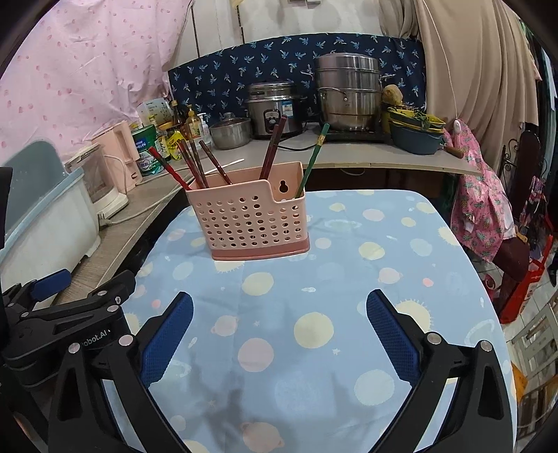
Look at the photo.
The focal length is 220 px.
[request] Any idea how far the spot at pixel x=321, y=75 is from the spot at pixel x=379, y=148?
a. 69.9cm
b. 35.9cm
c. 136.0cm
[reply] b
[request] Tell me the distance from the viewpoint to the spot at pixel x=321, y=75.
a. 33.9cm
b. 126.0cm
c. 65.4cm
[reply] c
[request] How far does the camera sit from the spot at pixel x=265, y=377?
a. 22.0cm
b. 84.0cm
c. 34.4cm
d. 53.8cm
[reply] a
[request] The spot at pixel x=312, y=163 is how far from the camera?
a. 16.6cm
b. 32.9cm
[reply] b
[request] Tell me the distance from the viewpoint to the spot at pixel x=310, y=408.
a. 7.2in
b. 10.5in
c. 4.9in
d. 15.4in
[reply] a
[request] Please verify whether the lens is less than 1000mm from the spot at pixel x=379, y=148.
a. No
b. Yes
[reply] b
